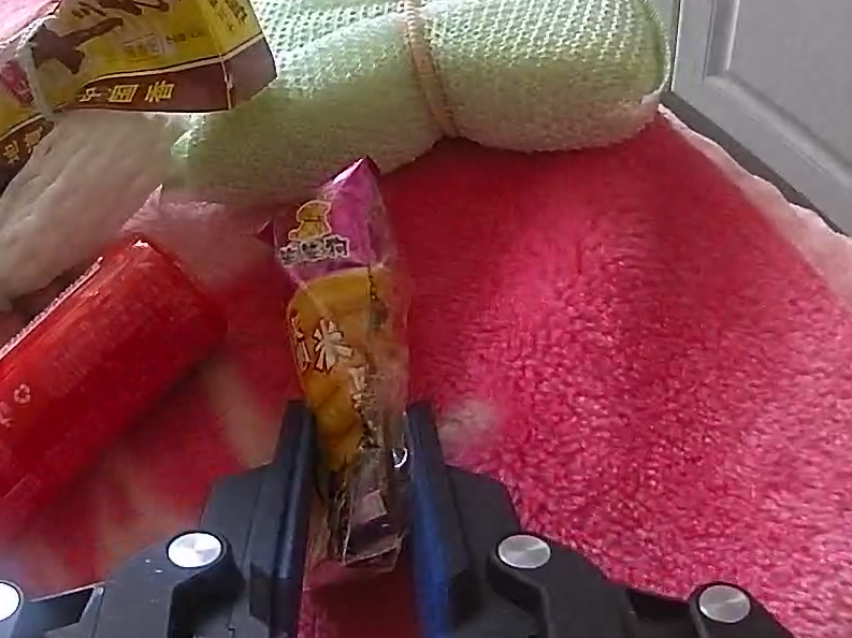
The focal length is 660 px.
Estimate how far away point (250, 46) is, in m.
0.15
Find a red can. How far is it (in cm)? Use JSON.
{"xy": [51, 395], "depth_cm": 12.0}
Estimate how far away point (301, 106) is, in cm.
15.3
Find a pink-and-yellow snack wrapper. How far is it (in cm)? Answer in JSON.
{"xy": [348, 310], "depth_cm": 12.0}
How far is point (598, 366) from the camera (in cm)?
11.9
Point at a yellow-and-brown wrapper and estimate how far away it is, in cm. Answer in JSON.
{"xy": [149, 16], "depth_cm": 13.4}
